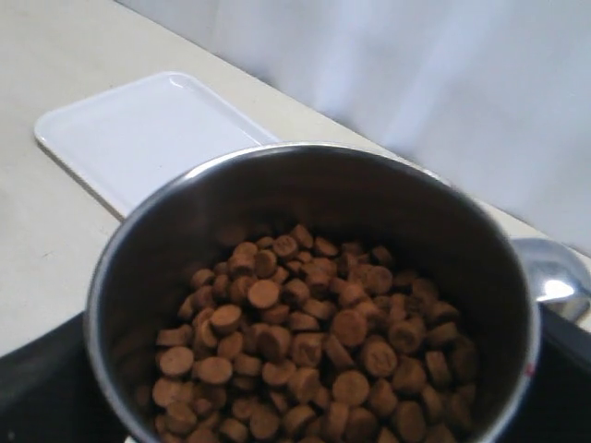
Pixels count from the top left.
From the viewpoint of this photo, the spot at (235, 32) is 0.601 metres away.
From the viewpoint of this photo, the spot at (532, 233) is 0.576 metres away.
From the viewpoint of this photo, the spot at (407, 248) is 0.126 metres away.
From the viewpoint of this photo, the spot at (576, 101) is 0.465 metres away.
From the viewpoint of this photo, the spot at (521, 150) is 0.523 metres away.
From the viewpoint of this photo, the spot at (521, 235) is 0.569 metres away.
